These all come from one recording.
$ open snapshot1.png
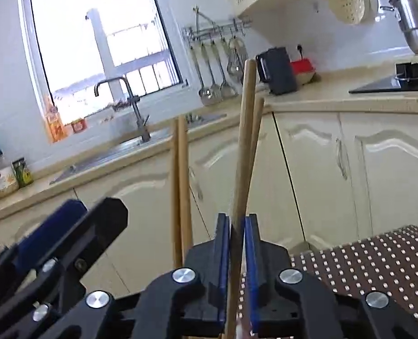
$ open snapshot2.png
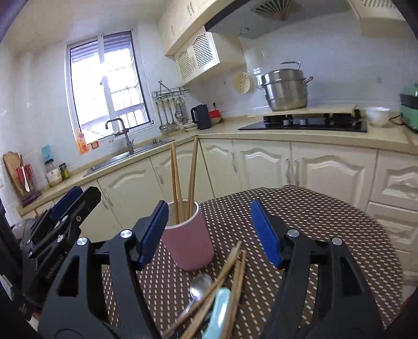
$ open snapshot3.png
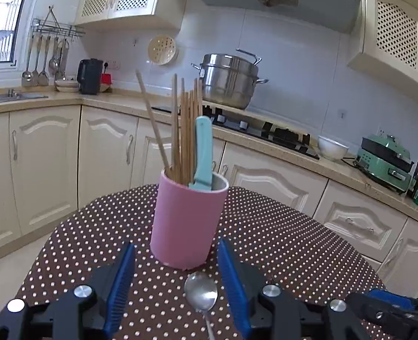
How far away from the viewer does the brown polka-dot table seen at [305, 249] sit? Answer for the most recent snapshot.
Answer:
37.4 cm.
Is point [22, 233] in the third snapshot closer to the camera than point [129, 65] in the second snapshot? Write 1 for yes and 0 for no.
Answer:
1
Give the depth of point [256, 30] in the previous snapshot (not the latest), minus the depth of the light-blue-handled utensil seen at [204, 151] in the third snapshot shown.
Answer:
62.4 cm.
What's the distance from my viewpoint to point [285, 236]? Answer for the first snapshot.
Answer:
127.6 cm.
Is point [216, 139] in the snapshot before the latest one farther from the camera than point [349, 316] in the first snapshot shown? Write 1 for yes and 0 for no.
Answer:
1
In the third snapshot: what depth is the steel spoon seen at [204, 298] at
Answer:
22.4 cm.
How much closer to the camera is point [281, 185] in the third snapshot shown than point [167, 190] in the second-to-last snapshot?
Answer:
38.5 cm.
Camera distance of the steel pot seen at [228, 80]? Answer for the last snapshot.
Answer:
101.3 cm.
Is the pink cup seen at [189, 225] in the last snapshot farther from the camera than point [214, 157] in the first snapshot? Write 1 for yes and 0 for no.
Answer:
0
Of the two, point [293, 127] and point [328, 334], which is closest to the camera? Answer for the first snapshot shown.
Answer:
Point [328, 334].
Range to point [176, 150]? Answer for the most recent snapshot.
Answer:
29.5 cm.
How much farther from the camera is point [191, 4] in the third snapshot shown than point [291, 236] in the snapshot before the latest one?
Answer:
122.8 cm.
